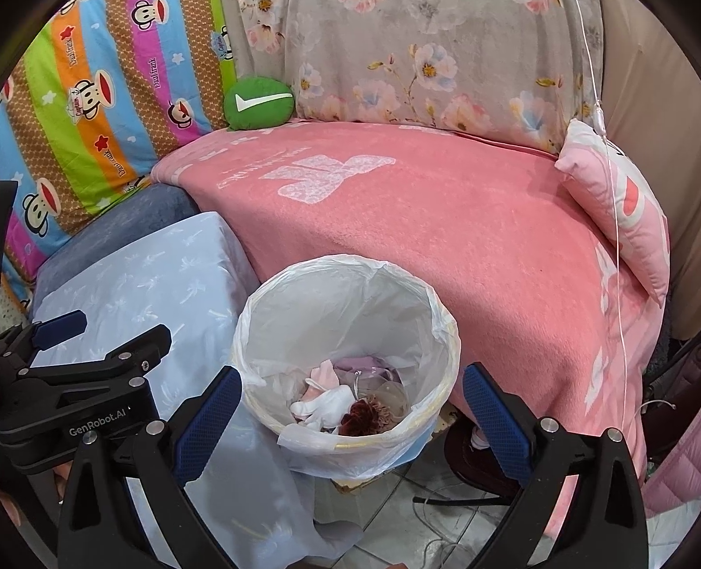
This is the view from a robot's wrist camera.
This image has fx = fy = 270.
The pink blanket at 440,226 has a depth from the camera of 373 mm.
From the viewpoint of this photo, the waste bin at 445,350 is 268 mm away.
The vector from pixel 176,338 to the waste bin at 445,350 has a length of 329 mm.
Of pixel 435,262 and the grey floral cover at 418,63, the more remote from the camera is the grey floral cover at 418,63.
From the look of it, pixel 535,155 is 619 mm from the camera.
Looking through the camera, pixel 252,470 is about 191 mm away.
Along the camera's viewing axis, pixel 274,264 is 534 mm out.
Of pixel 176,338 and pixel 143,206, the one sitting further away is pixel 143,206.
